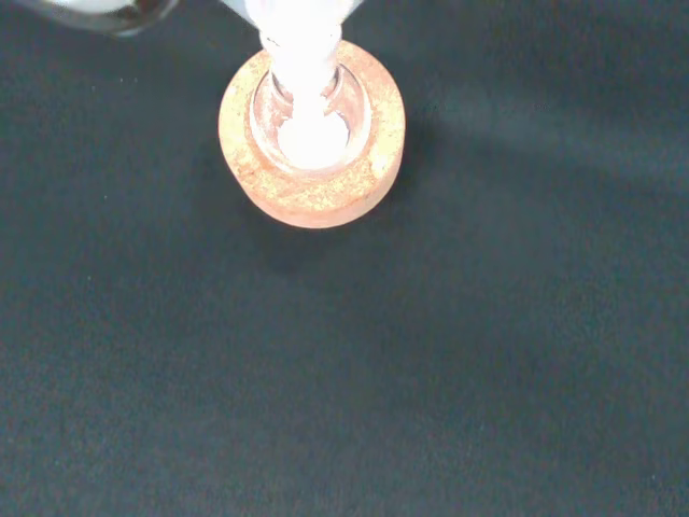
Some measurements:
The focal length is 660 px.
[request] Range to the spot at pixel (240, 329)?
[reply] I'd say 11.4 in.
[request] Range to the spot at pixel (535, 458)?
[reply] I'd say 11.0 in.
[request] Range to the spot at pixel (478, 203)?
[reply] I'd say 11.8 in.
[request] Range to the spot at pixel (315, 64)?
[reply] I'd say 8.8 in.
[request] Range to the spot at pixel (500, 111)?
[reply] I'd say 12.2 in.
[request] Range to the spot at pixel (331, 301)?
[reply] I'd say 11.5 in.
